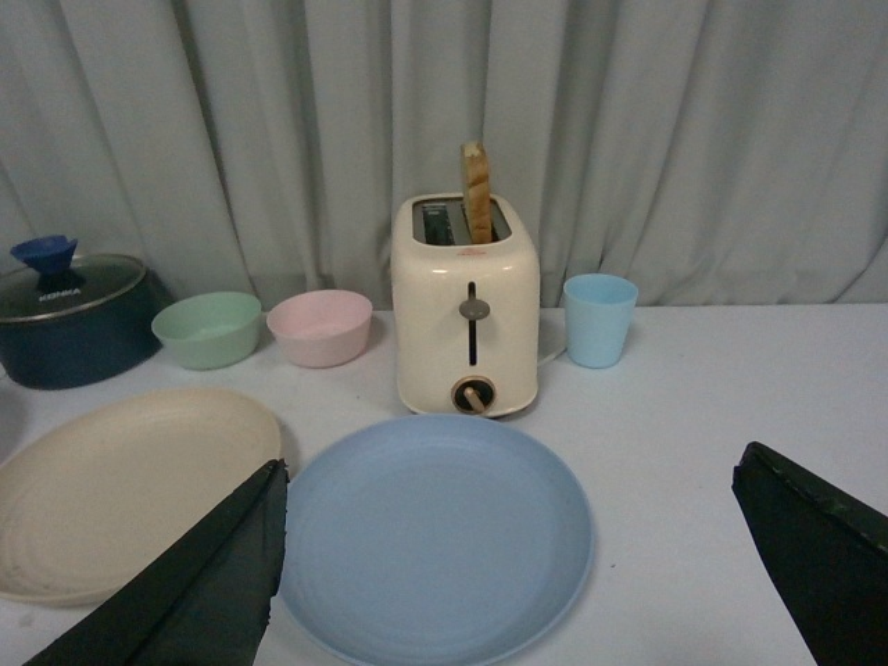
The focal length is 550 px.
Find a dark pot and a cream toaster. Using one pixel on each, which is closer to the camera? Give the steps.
Dark pot: pixel (75, 325), depth: about 56.6 cm
Cream toaster: pixel (464, 297), depth: about 44.9 cm
Comparison: 44.9 < 56.6
Closer to the camera: cream toaster
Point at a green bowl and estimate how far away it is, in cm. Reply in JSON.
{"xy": [208, 319], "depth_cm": 68.2}
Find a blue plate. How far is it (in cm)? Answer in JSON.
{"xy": [439, 530], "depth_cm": 41.0}
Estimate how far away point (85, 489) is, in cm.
45.7
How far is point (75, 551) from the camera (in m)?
0.402
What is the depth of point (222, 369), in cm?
62.2
